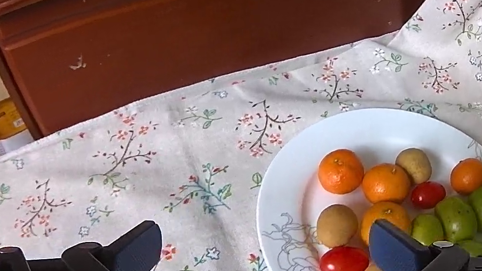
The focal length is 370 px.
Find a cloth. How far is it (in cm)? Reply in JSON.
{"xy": [128, 170], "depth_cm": 28.4}
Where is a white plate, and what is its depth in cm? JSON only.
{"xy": [369, 126], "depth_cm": 30.0}
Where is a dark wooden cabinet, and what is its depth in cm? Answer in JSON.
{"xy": [206, 4], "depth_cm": 28.7}
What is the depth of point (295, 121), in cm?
31.0
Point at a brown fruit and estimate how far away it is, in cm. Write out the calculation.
Location: (336, 225)
Opposite edges: (315, 230), (358, 221)
Size in the image = sqrt((358 - 315)^2 + (230 - 221)^2) = 44 px
True size ≈ 2.8 cm
Depth = focal length * true size / size in the image = 370 * 2.8 / 44 = 23.5 cm
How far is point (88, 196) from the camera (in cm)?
26.6
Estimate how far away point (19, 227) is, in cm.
24.3
